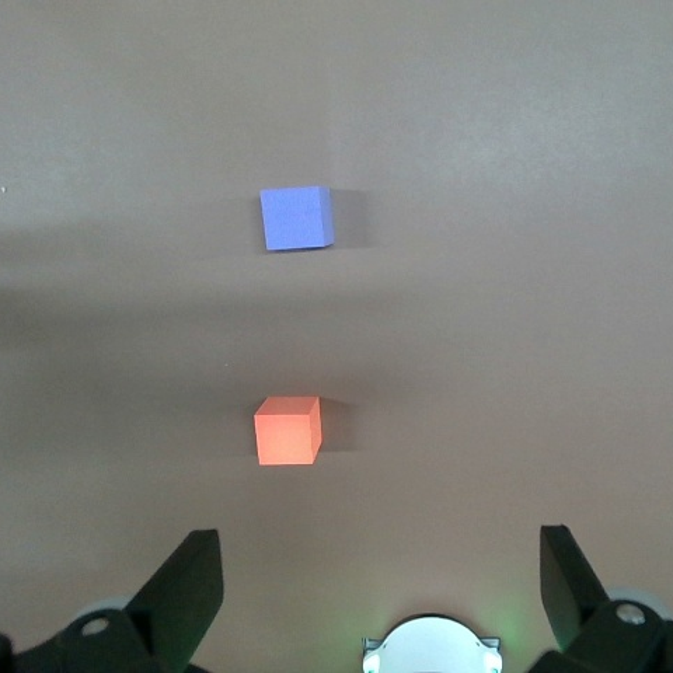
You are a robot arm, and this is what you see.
The sideways correction needed to align the end effector with the purple block seen at (296, 218) is 11 centimeters to the left.
The gripper's remaining advance to be level with the purple block seen at (296, 218) is 40 centimeters.
